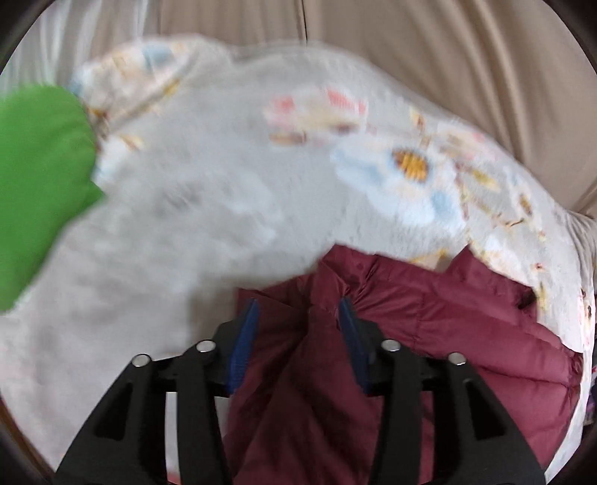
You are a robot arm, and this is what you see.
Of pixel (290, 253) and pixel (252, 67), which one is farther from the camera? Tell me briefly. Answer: My answer is pixel (252, 67).
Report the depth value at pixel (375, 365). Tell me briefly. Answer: 0.071 meters.
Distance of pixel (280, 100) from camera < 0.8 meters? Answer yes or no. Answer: yes
